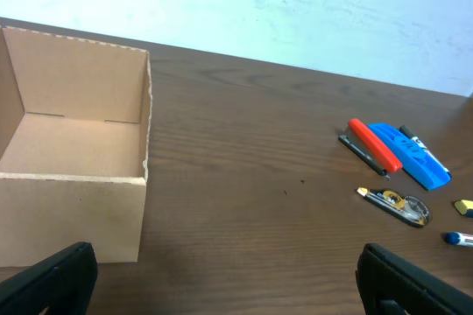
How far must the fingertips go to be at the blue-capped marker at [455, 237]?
38.8 cm.
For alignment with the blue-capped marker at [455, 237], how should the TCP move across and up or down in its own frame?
Right 28.6 cm / down 17.0 cm.
